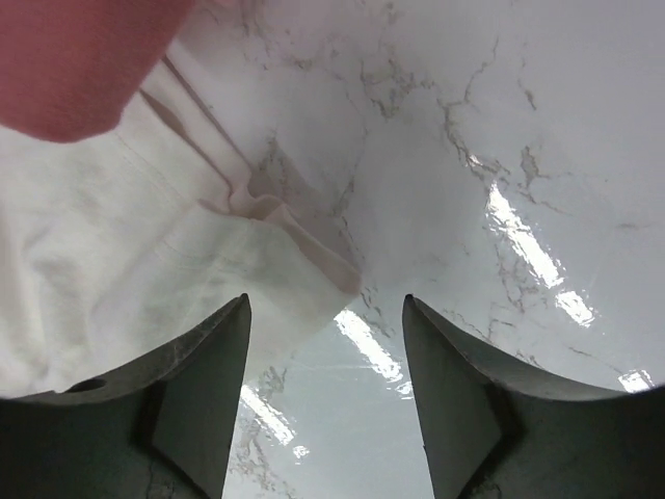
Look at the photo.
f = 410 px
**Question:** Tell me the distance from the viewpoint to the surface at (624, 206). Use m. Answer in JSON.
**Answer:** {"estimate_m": 0.14}

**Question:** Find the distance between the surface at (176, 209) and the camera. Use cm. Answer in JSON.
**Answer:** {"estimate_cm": 17}

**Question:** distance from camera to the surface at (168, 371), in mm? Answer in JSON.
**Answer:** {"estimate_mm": 82}

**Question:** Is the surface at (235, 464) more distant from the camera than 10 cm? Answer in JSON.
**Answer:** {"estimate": true}

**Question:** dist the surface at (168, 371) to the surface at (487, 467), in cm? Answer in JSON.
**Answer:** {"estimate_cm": 6}

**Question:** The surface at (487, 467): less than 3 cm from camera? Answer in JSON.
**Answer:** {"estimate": false}

